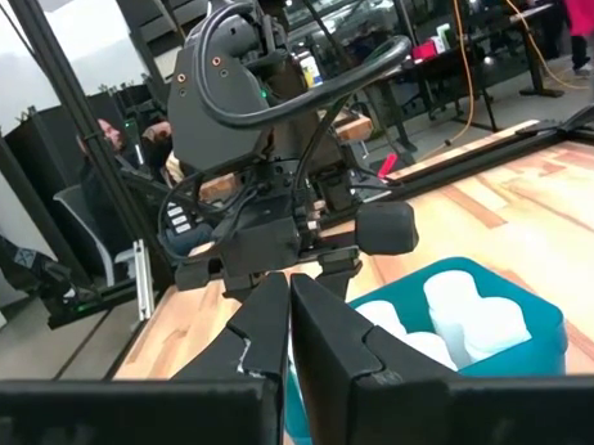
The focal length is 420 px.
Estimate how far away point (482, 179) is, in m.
0.662
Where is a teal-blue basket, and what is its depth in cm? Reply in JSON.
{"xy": [534, 359], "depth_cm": 25.0}
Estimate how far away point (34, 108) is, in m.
3.630
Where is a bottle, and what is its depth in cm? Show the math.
Position in the image: (494, 324)
Edges: (464, 336), (520, 313)
Apparent size = sqrt((520 - 464)^2 + (336 - 313)^2) = 61 px
Physical size ≈ 3.6 cm
Depth = focal length * physical size / apparent size = 420 * 3.6 / 61 = 24.8 cm
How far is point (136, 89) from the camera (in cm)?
380.9
